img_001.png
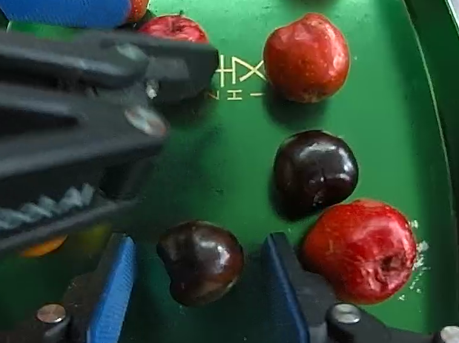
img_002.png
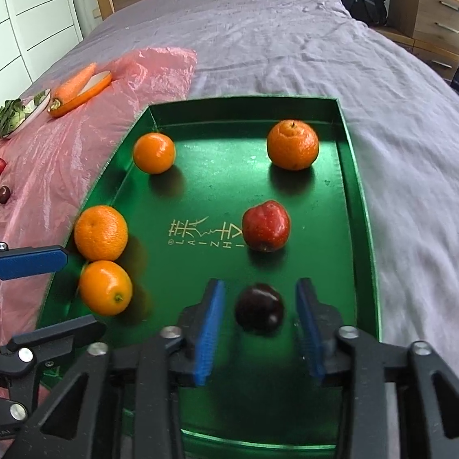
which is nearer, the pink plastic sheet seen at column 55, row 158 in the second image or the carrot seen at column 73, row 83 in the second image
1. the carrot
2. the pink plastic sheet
2
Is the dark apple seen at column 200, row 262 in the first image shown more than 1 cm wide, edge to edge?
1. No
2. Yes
2
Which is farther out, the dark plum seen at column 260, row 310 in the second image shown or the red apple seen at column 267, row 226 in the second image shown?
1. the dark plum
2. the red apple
2
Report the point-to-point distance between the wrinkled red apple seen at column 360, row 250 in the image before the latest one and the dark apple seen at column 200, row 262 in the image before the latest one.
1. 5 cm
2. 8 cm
1
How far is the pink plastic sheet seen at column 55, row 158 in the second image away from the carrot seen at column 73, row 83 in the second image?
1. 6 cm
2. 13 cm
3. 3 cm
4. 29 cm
4
